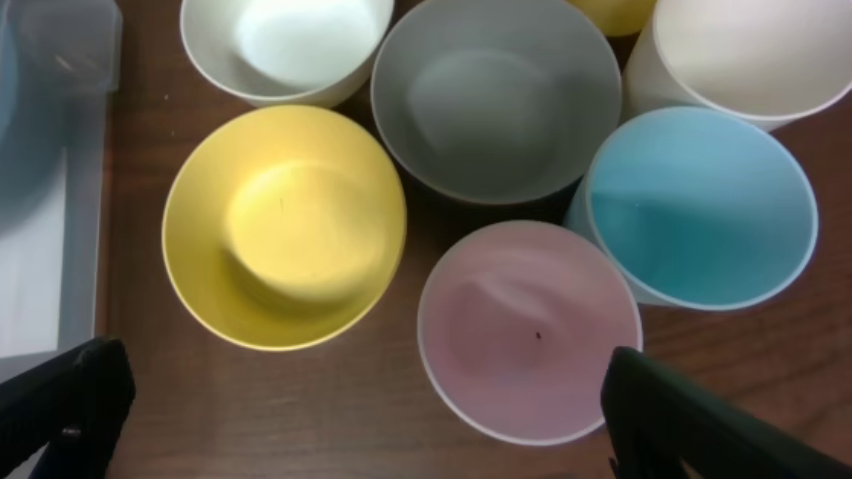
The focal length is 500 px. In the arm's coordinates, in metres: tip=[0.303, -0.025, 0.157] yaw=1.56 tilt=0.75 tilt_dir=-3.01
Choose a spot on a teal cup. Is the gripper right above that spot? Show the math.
Teal cup: pixel (700, 205)
Spot straight below the gripper: (404, 369)
Error right in the image: about 0.139 m
Error up in the image: about 0.073 m
Image right, in the arm's axes = (cos(yaw), sin(yaw)) = (cos(1.56), sin(1.56)) = (0.011, 1.000)
Image up, in the arm's axes = (-sin(yaw), cos(yaw)) = (-1.000, 0.011)
Move = error right * image right + error up * image up = 0.139 * (0.011, 1.000) + 0.073 * (-1.000, 0.011) = (-0.071, 0.140) m
Goal = tip + move = (0.303, -0.025) + (-0.071, 0.140) = (0.232, 0.115) m
Distance to move = sqrt((-0.071)^2 + 0.140^2) = 0.157 m
Lined up (within 0.02 m)? 0.157 >= 0.02, so no
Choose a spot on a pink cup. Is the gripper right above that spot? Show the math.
Pink cup: pixel (529, 331)
Spot straight below the gripper: (404, 369)
Error right in the image: about 0.063 m
Error up in the image: about 0.019 m
Image right, in the arm's axes = (cos(yaw), sin(yaw)) = (cos(1.56), sin(1.56)) = (0.011, 1.000)
Image up, in the arm's axes = (-sin(yaw), cos(yaw)) = (-1.000, 0.011)
Move = error right * image right + error up * image up = 0.063 * (0.011, 1.000) + 0.019 * (-1.000, 0.011) = (-0.018, 0.063) m
Goal = tip + move = (0.303, -0.025) + (-0.018, 0.063) = (0.285, 0.038) m
Distance to move = sqrt((-0.018)^2 + 0.063^2) = 0.066 m
Lined up (within 0.02 m)? 0.066 >= 0.02, so no
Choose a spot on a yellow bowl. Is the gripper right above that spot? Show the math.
Yellow bowl: pixel (285, 225)
Spot straight below the gripper: (404, 369)
Error right in the image: about -0.065 m
Error up in the image: about 0.077 m
Image right, in the arm's axes = (cos(yaw), sin(yaw)) = (cos(1.56), sin(1.56)) = (0.011, 1.000)
Image up, in the arm's axes = (-sin(yaw), cos(yaw)) = (-1.000, 0.011)
Move = error right * image right + error up * image up = -0.065 * (0.011, 1.000) + 0.077 * (-1.000, 0.011) = (-0.078, -0.064) m
Goal = tip + move = (0.303, -0.025) + (-0.078, -0.064) = (0.225, -0.089) m
Distance to move = sqrt((-0.078)^2 + (-0.064)^2) = 0.101 m
Lined up (within 0.02 m)? 0.101 >= 0.02, so no
